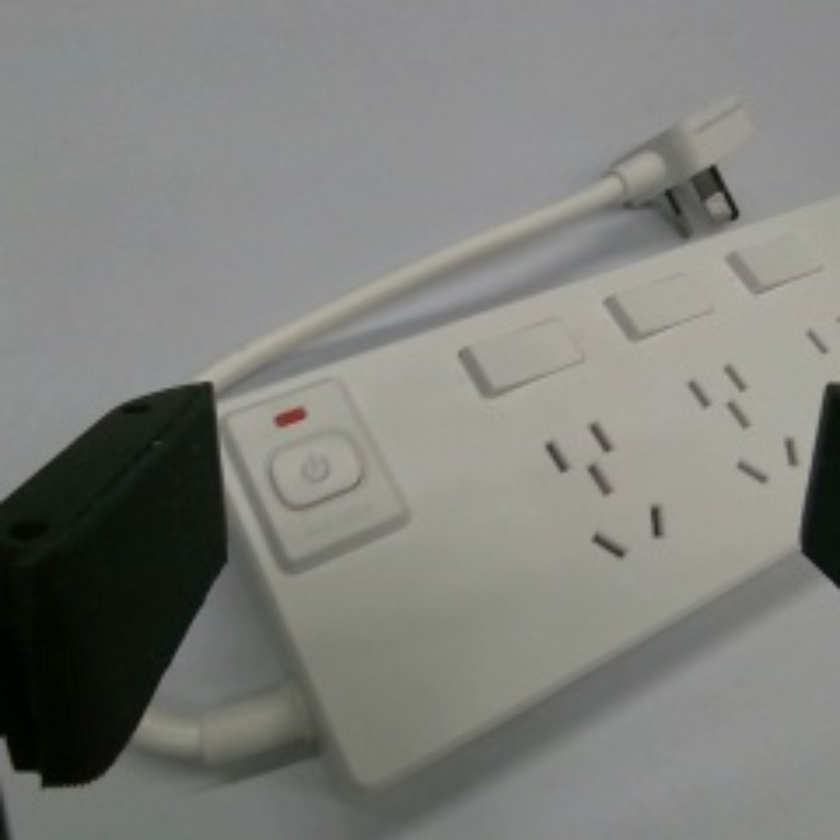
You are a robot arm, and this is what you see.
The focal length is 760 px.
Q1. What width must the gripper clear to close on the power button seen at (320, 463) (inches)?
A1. 0.5 inches

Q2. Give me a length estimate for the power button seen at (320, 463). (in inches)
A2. 0.7 inches

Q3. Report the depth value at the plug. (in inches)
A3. 9.2 inches

